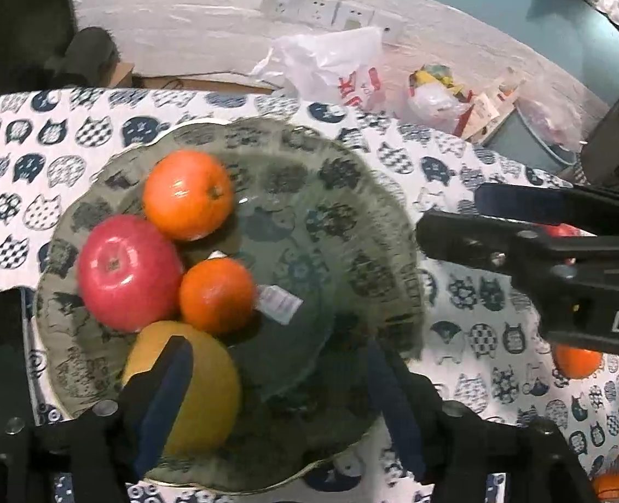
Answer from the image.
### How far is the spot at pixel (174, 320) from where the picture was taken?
Approx. 7.5 inches

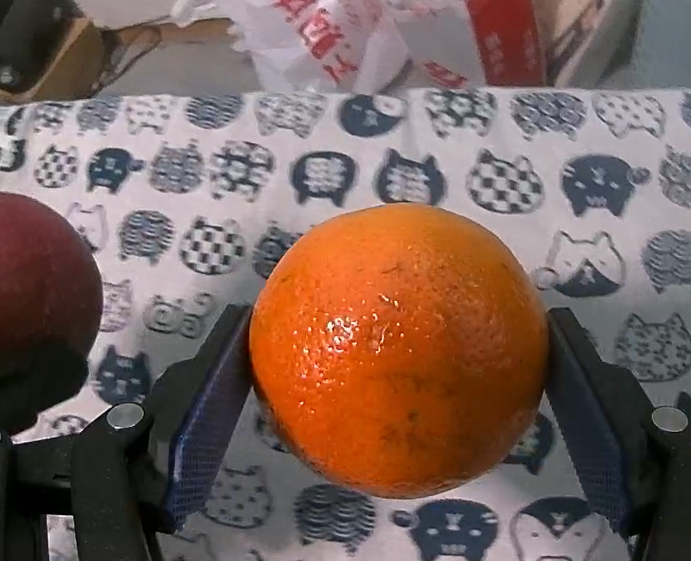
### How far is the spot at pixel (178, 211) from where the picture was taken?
Approx. 11.8 inches

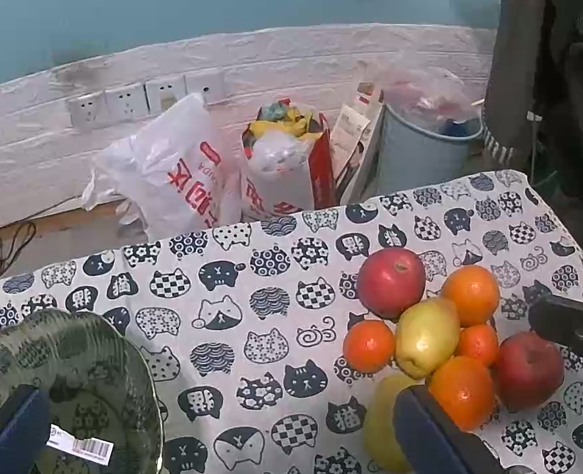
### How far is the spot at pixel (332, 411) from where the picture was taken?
Approx. 13.6 inches

